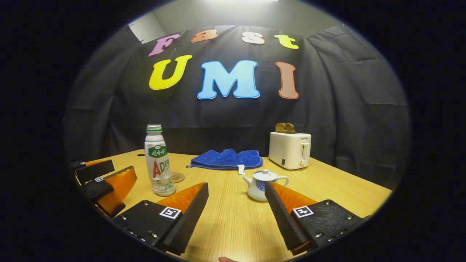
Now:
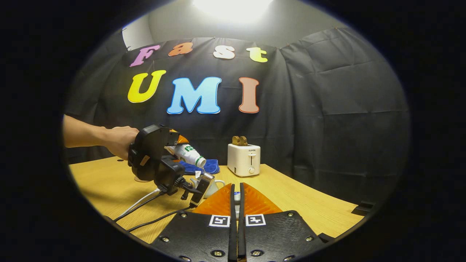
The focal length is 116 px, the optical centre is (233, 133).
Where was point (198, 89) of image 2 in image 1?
[232, 72]
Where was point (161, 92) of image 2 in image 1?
[188, 77]
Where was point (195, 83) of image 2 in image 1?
[228, 66]
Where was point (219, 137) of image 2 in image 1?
[259, 125]
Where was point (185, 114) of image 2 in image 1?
[219, 99]
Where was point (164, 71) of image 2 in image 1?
[190, 56]
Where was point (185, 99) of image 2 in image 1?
[218, 82]
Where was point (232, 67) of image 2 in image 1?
[265, 52]
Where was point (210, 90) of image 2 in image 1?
[246, 73]
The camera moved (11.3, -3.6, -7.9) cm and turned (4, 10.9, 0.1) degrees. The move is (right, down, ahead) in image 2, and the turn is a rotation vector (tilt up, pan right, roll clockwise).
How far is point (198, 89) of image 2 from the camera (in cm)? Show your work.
Match in image 1: (232, 72)
Lens distortion: too large to triangulate
Depth by eye ≈ 70.7 cm
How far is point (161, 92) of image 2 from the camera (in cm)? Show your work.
Match in image 1: (188, 77)
Lens distortion: too large to triangulate
Depth by eye ≈ 65.4 cm
